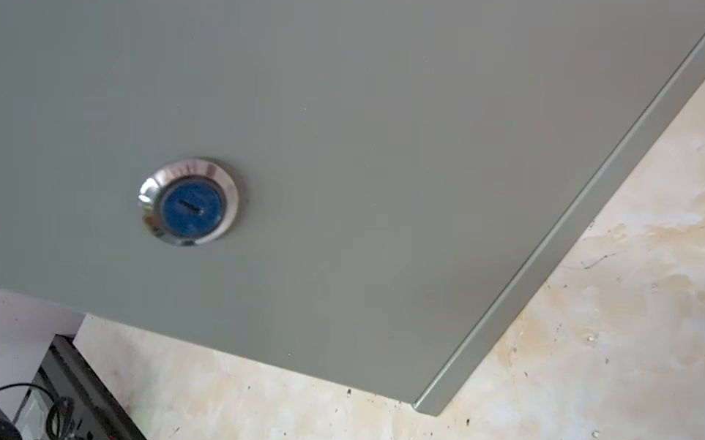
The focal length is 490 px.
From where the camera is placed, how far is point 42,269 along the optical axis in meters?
0.14

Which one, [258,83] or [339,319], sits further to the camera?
[339,319]

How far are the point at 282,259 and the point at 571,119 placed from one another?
0.13 metres

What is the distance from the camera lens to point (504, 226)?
0.702 ft

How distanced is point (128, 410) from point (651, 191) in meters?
0.49

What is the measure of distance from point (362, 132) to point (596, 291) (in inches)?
5.66

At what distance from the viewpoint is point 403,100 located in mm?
162

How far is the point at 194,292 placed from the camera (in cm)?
16.3

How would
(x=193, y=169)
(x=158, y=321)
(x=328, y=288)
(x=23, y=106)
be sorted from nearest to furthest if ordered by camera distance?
(x=23, y=106) < (x=193, y=169) < (x=158, y=321) < (x=328, y=288)

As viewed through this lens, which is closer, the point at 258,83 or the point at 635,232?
the point at 258,83

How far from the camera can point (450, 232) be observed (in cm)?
20.1

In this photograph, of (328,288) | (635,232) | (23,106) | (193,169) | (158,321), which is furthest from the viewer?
(635,232)

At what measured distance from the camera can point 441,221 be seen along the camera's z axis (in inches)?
7.70

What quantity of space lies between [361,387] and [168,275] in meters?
0.10

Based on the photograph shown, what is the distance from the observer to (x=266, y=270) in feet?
0.56

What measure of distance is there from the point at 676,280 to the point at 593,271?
0.04m

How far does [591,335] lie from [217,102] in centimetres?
18.6

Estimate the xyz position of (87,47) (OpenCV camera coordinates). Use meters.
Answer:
(-0.059, -0.036, 0.122)

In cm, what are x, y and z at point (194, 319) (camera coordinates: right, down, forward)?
(-5.0, 3.0, 16.8)

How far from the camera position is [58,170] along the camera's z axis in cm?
13.1

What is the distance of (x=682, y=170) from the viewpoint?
216 millimetres

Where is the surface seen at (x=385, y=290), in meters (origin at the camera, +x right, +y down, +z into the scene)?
(0.014, 0.027, 0.200)

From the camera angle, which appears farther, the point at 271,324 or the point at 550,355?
the point at 550,355
